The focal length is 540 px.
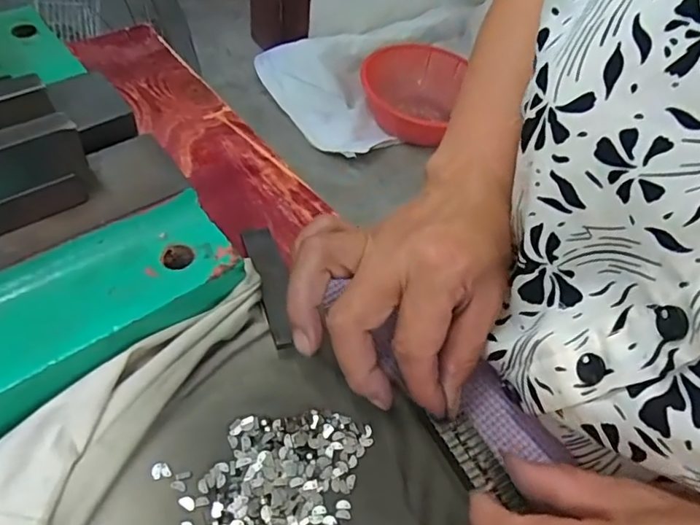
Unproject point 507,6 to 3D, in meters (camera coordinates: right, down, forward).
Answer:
(0.105, -0.170, 0.359)

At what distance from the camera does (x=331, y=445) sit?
0.833 feet

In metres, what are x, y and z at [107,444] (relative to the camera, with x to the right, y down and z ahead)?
(-0.102, 0.077, 0.229)

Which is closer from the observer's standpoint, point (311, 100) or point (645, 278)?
point (645, 278)

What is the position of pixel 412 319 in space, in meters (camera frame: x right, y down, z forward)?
(0.027, 0.025, 0.236)

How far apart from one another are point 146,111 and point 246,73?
1285 mm

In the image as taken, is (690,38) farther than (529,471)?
No

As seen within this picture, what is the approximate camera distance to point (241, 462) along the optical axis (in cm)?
24.4

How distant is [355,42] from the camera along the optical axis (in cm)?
167.7

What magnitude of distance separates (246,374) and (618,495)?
6.71 inches

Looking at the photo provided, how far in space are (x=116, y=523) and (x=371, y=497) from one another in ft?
0.353

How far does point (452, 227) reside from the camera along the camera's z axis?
247 mm

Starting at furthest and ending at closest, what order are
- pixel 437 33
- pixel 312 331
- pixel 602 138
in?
pixel 437 33
pixel 312 331
pixel 602 138

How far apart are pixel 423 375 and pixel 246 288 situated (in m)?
0.096

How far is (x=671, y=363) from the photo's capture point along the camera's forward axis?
0.621 feet

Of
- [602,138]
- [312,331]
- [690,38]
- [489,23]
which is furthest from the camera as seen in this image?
[489,23]

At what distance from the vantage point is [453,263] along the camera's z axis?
0.771ft

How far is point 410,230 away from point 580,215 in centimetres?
7.3

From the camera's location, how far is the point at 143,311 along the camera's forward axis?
0.780ft

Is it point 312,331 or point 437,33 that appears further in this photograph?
point 437,33

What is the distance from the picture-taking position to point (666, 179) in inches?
7.31

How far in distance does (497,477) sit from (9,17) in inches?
15.54

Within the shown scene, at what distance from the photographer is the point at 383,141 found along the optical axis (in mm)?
1468
